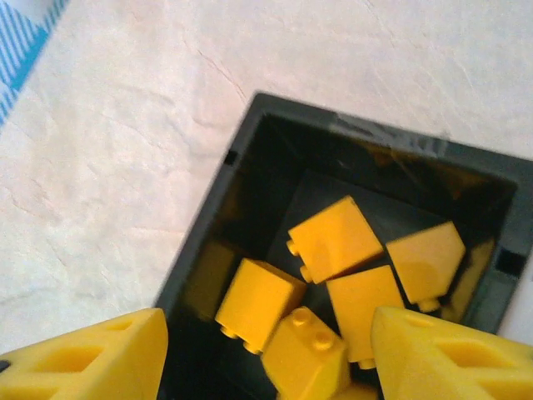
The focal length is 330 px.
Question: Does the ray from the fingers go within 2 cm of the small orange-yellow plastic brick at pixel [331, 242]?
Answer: no

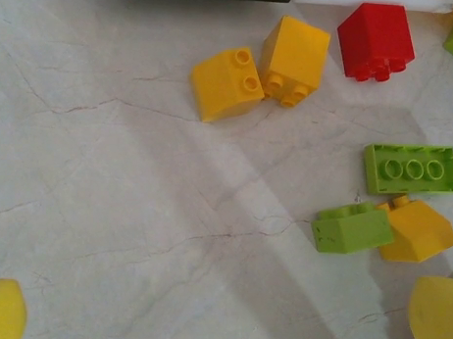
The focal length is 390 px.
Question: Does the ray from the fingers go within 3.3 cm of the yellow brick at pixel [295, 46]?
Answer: no

